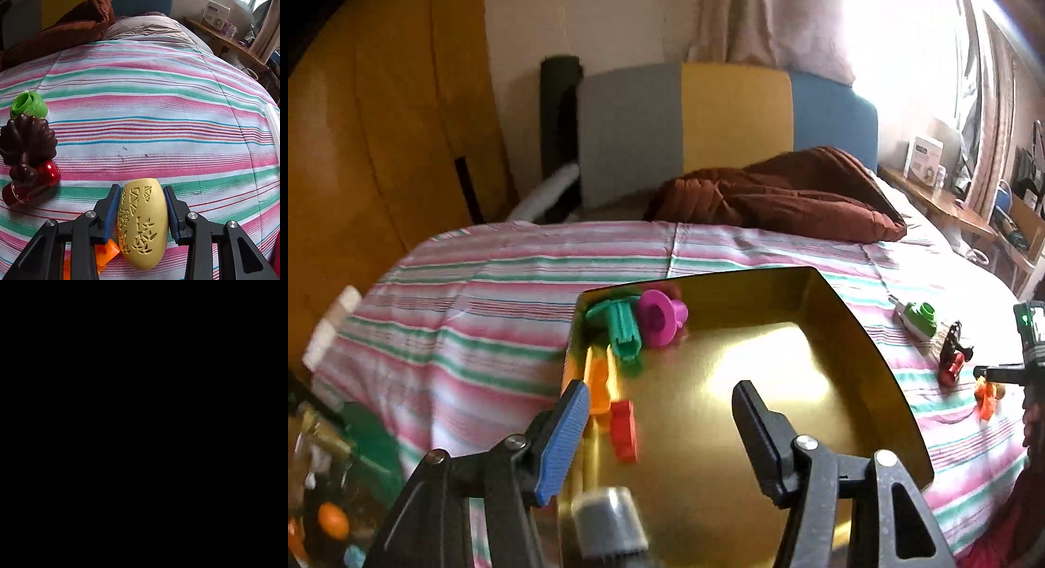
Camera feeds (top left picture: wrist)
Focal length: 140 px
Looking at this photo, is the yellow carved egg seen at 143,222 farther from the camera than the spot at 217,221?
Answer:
No.
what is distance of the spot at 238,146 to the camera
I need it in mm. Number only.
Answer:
175
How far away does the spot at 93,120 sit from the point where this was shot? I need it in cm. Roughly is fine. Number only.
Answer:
17
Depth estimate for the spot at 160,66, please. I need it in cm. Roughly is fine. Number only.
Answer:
24
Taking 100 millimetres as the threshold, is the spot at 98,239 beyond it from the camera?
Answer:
No.
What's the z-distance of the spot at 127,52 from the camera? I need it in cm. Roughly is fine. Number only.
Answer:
26
